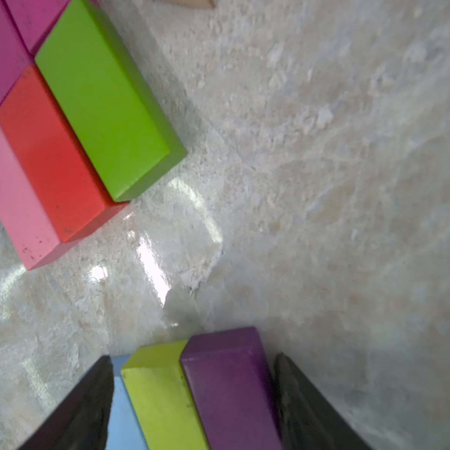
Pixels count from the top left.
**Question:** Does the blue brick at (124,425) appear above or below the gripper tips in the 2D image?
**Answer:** below

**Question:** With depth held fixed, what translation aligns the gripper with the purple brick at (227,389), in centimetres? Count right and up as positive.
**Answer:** (1.0, -0.2)

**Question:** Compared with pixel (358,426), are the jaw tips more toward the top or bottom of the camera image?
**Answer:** top

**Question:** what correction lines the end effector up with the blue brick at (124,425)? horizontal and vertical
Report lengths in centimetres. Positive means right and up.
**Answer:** (-3.2, -3.5)

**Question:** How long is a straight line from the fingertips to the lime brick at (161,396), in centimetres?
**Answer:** 2.0

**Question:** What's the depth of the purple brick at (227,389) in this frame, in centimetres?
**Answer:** 9.1

